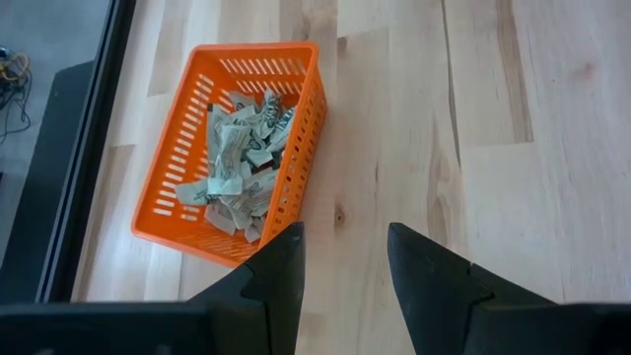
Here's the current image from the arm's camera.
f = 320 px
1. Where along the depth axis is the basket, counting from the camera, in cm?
25.2 centimeters
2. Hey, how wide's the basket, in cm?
11.4 centimeters
